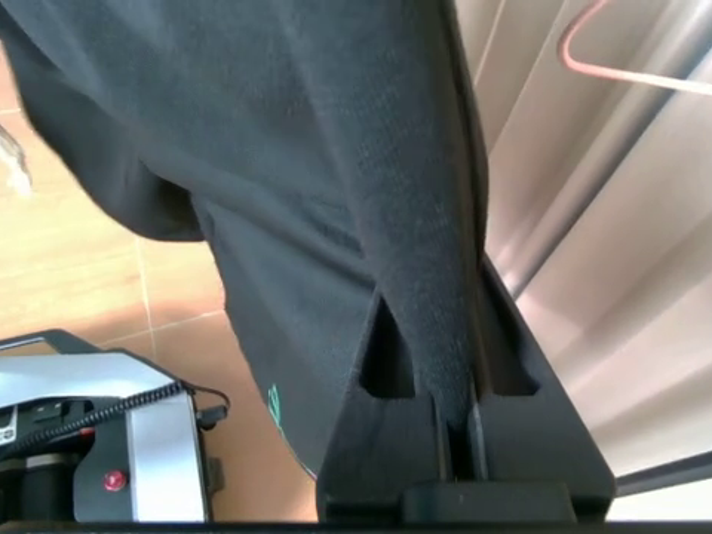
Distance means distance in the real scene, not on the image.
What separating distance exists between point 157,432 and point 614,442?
83.4 centimetres

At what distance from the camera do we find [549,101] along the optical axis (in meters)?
0.795

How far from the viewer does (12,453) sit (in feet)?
2.619

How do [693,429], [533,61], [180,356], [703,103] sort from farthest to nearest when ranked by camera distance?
[180,356], [533,61], [693,429], [703,103]

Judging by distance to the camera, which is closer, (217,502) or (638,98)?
(638,98)

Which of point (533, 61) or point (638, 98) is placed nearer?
point (638, 98)

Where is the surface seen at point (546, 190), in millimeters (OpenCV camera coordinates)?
(372, -149, 898)

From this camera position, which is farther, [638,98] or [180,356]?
[180,356]

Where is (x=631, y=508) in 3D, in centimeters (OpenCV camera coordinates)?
(54.1, 47.5, 88.3)

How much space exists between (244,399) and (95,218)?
628 mm

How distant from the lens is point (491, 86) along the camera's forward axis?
0.953 meters

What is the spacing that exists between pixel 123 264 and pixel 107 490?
614 millimetres

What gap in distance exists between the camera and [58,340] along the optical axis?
34.71 inches

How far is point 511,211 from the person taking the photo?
3.391 ft

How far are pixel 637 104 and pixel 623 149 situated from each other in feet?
0.217

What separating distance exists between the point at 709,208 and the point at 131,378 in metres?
0.919

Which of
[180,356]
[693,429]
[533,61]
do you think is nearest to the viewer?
[693,429]

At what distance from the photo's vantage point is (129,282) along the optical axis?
120.0 cm

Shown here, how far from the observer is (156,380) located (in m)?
0.831

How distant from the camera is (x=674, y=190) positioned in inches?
23.89

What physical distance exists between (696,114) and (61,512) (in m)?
1.055

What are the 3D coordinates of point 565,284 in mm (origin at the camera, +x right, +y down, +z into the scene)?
(397, 33, 867)

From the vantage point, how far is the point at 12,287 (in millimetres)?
1160
